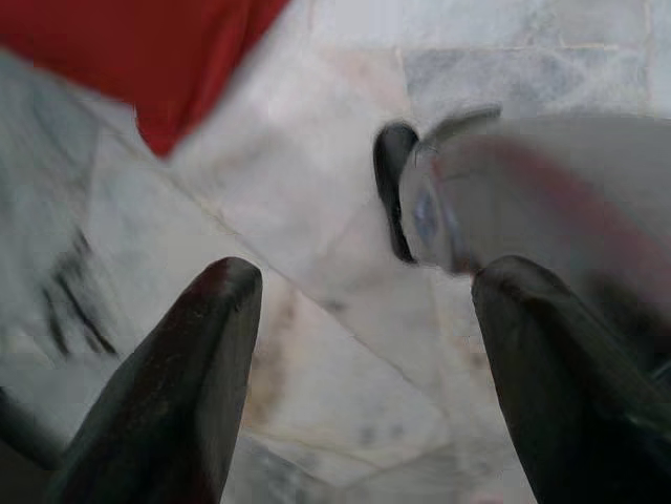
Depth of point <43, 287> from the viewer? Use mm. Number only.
657
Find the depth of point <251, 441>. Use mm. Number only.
692
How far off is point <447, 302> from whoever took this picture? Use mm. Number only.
626
